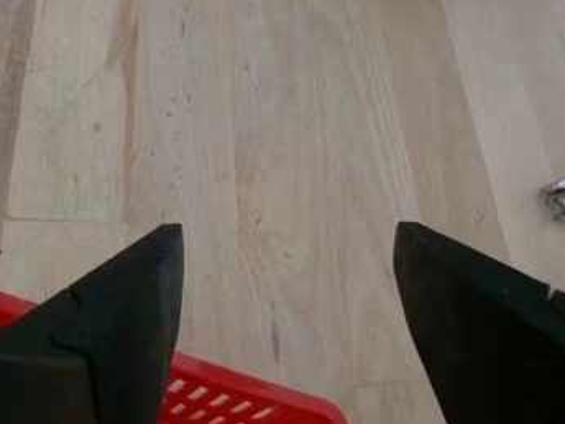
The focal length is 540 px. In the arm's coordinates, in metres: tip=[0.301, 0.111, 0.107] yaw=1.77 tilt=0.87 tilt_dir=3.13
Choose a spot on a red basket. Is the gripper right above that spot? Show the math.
Red basket: at (225, 406)
Going straight down, the gripper lands at: (194, 332)
Gap right in the picture ≈ 0.005 m
Gap up in the picture ≈ -0.027 m
Picture right, in the arm's axes = (cos(yaw), sin(yaw)) = (cos(1.77), sin(1.77)) = (-0.198, 0.980)
Picture up, in the arm's axes = (-sin(yaw), cos(yaw)) = (-0.980, -0.198)
Move = gap right * picture right + gap up * picture up = 0.005 * (-0.198, 0.980) + (-0.027) * (-0.980, -0.198) = (0.025, 0.010) m
Target = tip + move = (0.301, 0.111) + (0.025, 0.010) = (0.326, 0.121) m
Length of the move = sqrt(0.025^2 + 0.010^2) = 0.027 m
Lined up (within 0.02 m)? 0.027 >= 0.02, so no
